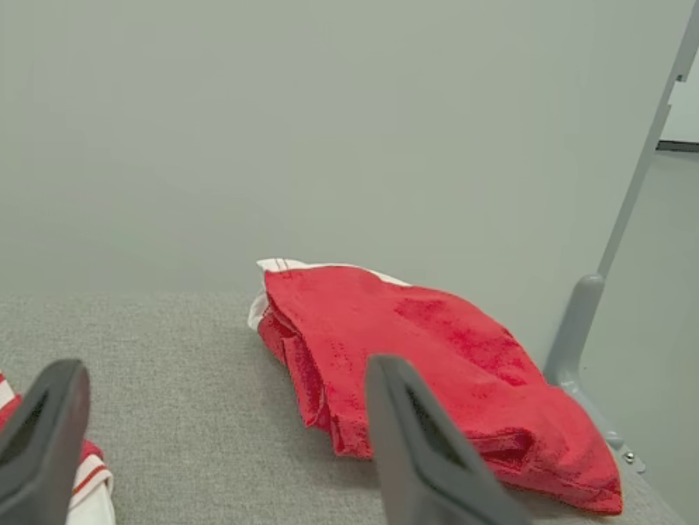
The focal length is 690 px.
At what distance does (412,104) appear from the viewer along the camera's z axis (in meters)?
0.84

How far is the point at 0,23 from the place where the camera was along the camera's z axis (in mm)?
655

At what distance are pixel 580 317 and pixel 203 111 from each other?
0.60 m

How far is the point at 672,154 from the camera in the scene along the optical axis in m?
3.41

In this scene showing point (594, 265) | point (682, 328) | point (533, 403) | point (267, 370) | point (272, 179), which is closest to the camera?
point (533, 403)

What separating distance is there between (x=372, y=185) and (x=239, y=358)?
1.623 ft

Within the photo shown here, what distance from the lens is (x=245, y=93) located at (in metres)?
0.77

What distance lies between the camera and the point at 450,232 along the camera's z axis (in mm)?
930

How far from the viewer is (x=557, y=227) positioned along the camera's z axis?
0.98 metres

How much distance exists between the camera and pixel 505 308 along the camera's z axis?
1.01m

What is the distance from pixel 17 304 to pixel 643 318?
69.46 inches

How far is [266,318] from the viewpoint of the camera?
1.319ft

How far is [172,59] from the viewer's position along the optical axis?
2.385 feet

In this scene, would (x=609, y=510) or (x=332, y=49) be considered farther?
(x=332, y=49)

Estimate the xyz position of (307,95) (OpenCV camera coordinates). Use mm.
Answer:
(-48, -184, 793)

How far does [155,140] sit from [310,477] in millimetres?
535

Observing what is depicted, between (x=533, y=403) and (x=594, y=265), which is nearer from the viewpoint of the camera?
(x=533, y=403)

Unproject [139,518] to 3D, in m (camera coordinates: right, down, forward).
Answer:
(-0.083, 0.104, 0.265)

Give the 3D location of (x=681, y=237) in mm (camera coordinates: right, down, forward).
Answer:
(1048, -72, 2509)

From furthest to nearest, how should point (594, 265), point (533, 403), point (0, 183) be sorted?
point (594, 265) > point (0, 183) > point (533, 403)

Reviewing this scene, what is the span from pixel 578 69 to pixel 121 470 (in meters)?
0.77

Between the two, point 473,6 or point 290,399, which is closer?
point 290,399

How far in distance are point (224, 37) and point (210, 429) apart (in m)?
0.52
